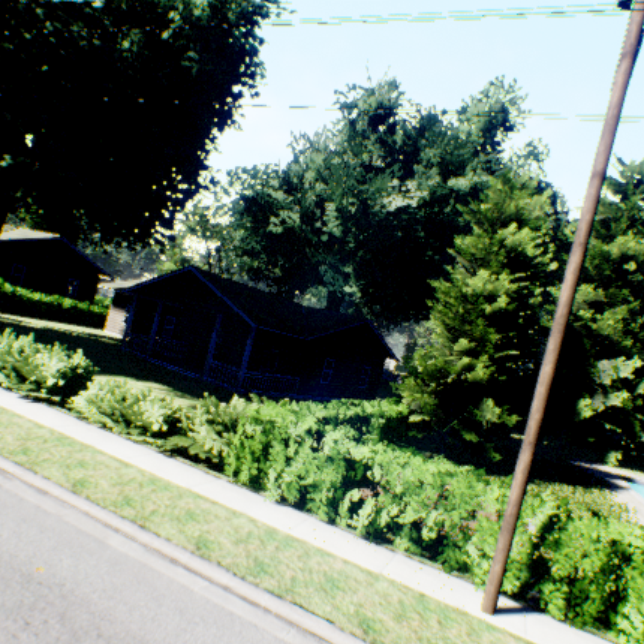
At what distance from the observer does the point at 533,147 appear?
198 feet

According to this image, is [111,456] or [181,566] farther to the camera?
[111,456]

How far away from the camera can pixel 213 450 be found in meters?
11.2

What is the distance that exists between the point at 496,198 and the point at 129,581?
1871cm

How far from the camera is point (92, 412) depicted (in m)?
12.3

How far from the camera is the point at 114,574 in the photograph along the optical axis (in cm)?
596

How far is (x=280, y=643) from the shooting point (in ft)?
17.7

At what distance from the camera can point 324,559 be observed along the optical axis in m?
7.55

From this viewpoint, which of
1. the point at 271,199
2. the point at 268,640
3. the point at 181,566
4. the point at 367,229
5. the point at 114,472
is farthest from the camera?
the point at 271,199

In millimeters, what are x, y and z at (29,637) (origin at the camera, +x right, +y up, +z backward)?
(-2839, -3067, -4556)

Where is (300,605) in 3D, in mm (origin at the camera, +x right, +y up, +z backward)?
(-278, -3686, -6044)

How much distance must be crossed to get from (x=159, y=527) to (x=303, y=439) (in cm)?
327

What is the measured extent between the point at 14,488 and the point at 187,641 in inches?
174

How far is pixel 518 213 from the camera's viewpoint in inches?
781

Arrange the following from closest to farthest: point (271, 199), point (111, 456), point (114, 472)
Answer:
point (114, 472)
point (111, 456)
point (271, 199)

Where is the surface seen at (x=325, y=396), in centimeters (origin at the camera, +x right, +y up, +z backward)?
(26, -480, -3049)

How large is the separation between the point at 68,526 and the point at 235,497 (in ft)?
10.5

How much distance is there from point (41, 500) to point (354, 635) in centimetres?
522

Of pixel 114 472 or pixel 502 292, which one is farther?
pixel 502 292

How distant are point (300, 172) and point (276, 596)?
1492 inches

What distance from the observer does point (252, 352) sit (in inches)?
1196

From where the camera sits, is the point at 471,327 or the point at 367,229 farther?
the point at 367,229

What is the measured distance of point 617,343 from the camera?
3504 cm
